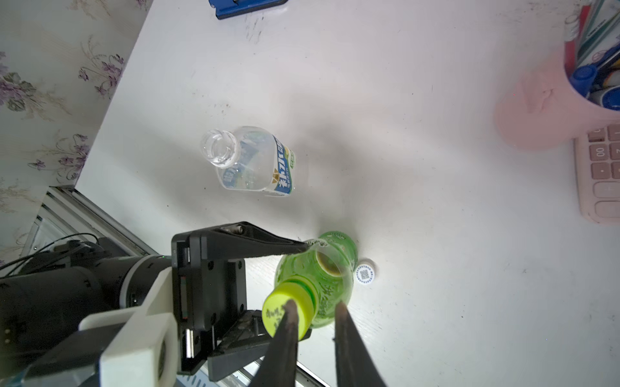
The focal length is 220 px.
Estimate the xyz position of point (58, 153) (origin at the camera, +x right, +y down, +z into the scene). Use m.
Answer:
(-0.602, -0.085, 0.515)

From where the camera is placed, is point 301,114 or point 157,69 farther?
point 157,69

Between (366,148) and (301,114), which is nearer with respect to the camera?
(366,148)

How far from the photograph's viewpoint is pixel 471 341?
29.1cm

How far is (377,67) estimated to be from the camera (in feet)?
1.161

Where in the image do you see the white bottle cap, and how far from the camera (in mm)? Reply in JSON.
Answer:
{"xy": [365, 274], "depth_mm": 329}

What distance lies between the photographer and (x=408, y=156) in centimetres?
33.0

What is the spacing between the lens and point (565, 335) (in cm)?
26.9

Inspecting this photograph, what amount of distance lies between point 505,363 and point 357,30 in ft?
1.649

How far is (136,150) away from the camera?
46.4 cm

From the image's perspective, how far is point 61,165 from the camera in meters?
0.526

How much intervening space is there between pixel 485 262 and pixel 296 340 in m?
0.323

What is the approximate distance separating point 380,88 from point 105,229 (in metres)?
0.599

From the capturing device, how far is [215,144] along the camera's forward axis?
7.49 inches

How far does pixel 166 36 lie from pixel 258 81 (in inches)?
10.17

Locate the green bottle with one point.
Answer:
[332,268]

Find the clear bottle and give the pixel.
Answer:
(255, 164)

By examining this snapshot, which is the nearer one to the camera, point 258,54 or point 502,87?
point 502,87

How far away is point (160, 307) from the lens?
14.1 centimetres

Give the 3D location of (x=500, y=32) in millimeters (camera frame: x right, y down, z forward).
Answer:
(274, -218, 316)

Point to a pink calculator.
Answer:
(600,167)
